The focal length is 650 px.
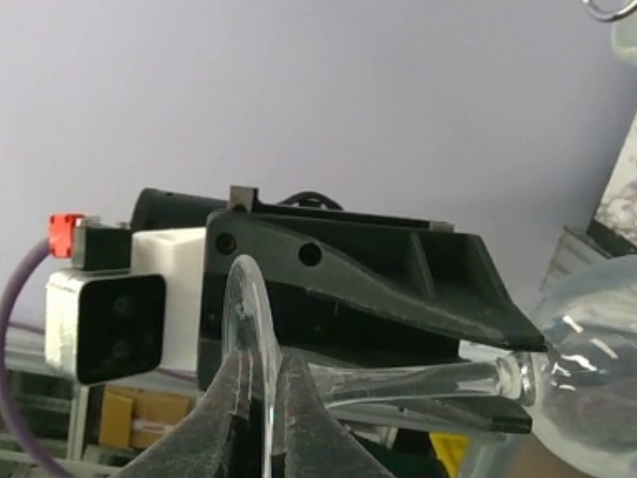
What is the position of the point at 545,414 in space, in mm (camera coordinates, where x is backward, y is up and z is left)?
(-183, -50, -64)

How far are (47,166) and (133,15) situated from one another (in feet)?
0.68

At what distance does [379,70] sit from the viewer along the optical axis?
0.78 meters

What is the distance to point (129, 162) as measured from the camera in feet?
2.59

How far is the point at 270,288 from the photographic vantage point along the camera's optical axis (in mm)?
243

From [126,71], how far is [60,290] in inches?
22.53

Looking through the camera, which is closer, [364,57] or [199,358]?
[199,358]

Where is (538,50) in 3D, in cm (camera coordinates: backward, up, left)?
(-79.0, 22.3, -26.1)

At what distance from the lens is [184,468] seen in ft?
0.25

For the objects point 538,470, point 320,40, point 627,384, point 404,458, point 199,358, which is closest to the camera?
point 627,384

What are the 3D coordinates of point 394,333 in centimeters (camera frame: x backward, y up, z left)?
(-24.3, -3.6, -2.8)

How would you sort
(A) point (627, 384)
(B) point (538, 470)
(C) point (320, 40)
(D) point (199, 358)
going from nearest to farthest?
(A) point (627, 384) < (D) point (199, 358) < (C) point (320, 40) < (B) point (538, 470)

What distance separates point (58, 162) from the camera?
0.78 meters

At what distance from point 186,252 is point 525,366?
14.1 cm

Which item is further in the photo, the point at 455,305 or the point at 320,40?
the point at 320,40

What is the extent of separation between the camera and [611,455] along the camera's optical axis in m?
0.18

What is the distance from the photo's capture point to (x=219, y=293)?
0.784 feet

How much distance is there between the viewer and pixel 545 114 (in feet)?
2.68

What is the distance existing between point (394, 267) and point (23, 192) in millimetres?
682

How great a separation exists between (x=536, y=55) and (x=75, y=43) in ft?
1.77

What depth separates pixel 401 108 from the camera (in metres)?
0.80

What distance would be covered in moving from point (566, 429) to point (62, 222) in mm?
198

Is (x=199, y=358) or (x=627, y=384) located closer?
(x=627, y=384)
